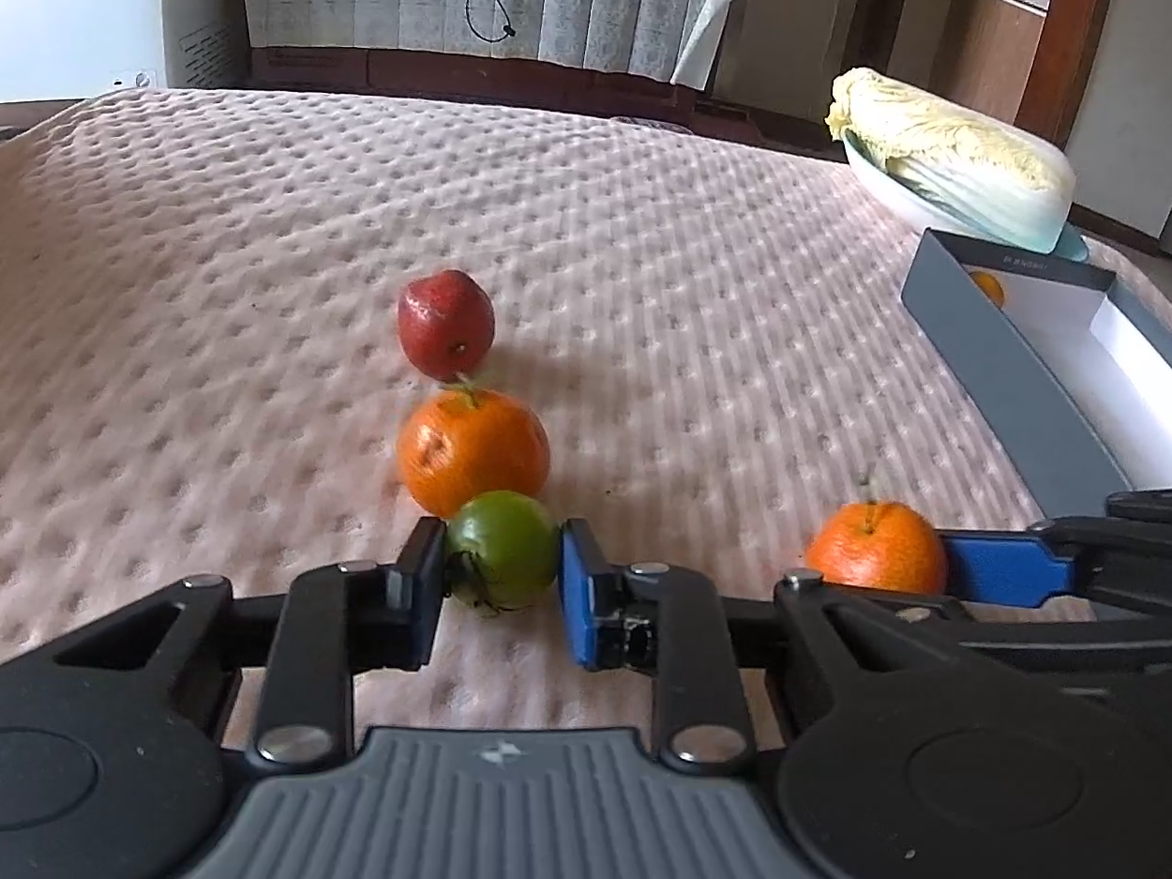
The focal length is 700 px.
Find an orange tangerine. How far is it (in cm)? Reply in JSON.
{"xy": [473, 450], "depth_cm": 17.4}
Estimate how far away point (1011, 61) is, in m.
2.231
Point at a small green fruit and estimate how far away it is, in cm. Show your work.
Location: (503, 555)
Endpoints: (481, 494), (538, 599)
Span in the image = sqrt((538 - 481)^2 + (599 - 494)^2) = 119 px
True span ≈ 2.7 cm
Depth = focal length * true span / span in the image = 700 * 2.7 / 119 = 15.9 cm
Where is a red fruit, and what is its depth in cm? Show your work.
Location: (445, 324)
Endpoints: (401, 344), (493, 309)
Span in the image = sqrt((493 - 401)^2 + (344 - 309)^2) = 98 px
True span ≈ 3.2 cm
Depth = focal length * true span / span in the image = 700 * 3.2 / 98 = 22.9 cm
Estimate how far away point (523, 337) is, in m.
0.261
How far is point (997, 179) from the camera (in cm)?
36.1
